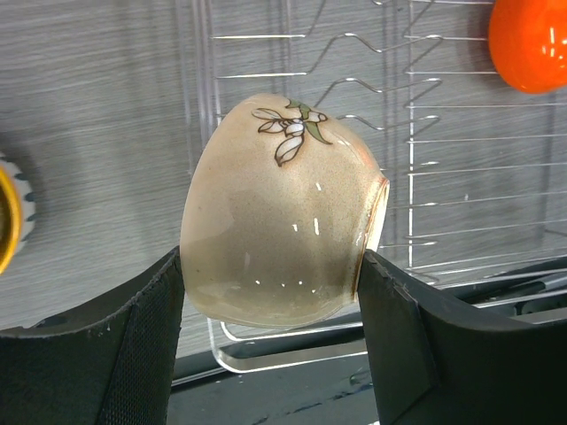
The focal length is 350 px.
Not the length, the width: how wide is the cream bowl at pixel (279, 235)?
7.6 cm
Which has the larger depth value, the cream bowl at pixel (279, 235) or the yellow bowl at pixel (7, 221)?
the yellow bowl
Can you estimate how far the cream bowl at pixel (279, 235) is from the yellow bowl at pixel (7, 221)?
21.0 cm
